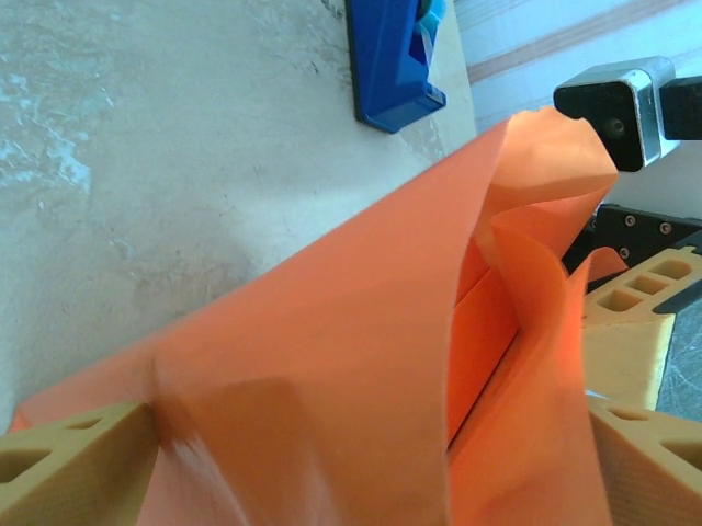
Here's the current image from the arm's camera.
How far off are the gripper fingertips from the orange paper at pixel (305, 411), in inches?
0.9
